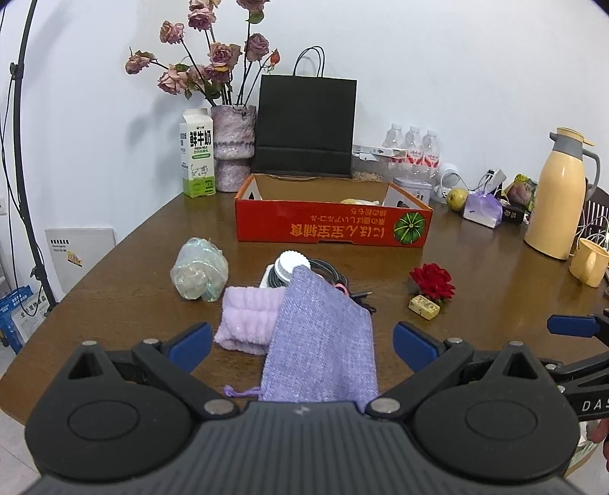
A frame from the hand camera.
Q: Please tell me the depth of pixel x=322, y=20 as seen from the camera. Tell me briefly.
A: 64.2 cm, roughly.
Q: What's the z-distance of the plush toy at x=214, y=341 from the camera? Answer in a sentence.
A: I don't see any plush toy in this image.
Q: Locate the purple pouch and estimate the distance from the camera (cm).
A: x=324, y=343, 21.9 cm
